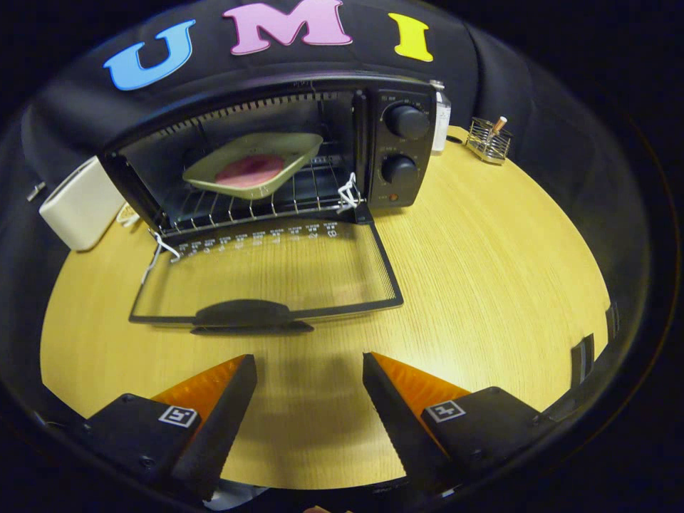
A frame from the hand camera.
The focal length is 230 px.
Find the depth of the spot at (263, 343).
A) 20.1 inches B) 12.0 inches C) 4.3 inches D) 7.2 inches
D
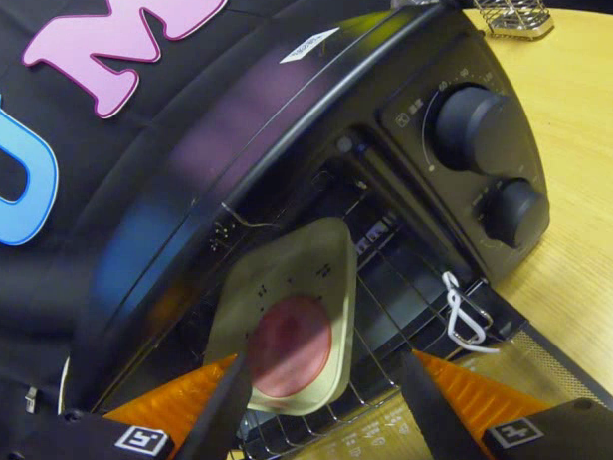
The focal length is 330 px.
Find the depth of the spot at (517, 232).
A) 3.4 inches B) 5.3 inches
B
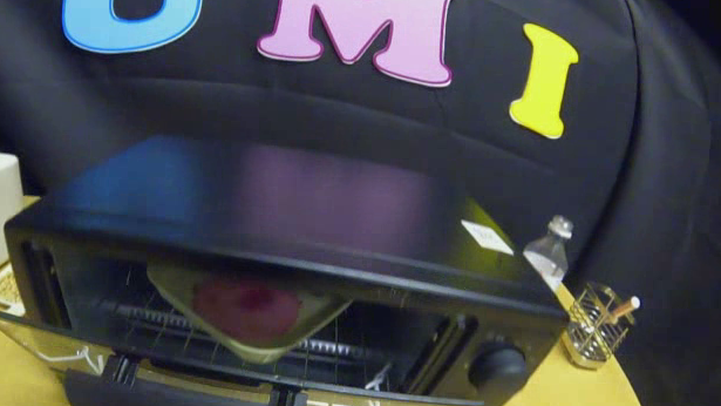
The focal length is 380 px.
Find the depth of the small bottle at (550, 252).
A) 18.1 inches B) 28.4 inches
A
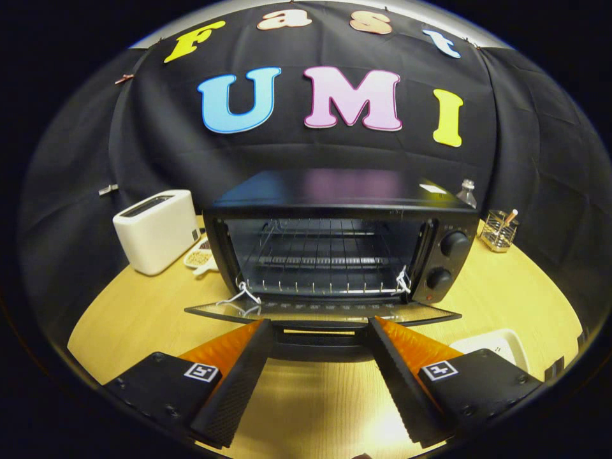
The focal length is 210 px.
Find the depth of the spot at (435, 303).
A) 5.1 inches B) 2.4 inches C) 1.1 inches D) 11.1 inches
D
